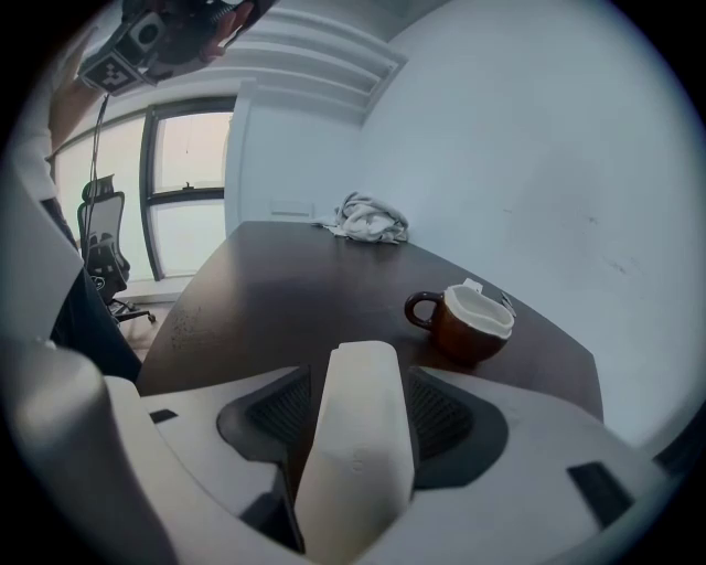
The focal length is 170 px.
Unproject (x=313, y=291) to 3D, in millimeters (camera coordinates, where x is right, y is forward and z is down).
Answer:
(-70, 280, 12)

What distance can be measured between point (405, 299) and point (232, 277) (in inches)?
12.98

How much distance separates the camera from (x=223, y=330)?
0.538ft

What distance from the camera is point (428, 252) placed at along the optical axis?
76.3cm

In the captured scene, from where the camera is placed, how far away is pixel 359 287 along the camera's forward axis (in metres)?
0.323

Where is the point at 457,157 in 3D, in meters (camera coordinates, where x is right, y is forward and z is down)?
(0.459, 0.572, -0.573)

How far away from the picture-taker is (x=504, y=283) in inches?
18.81

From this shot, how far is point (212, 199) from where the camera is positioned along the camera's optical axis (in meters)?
1.251

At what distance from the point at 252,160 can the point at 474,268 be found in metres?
1.725

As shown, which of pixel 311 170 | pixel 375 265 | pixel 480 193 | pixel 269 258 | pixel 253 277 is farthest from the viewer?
pixel 311 170

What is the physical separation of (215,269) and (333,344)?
0.289 m

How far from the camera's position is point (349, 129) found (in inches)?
49.90

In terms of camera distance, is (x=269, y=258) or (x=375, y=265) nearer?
(x=269, y=258)

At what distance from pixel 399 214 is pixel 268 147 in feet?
4.272

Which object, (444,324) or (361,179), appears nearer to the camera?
(444,324)

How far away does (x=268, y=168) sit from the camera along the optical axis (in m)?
1.167

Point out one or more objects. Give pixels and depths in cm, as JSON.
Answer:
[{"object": "brown mug", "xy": [469, 323], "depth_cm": 16.0}, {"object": "crumpled white cloth", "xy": [367, 220], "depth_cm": 65.4}]

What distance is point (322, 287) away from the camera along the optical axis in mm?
298
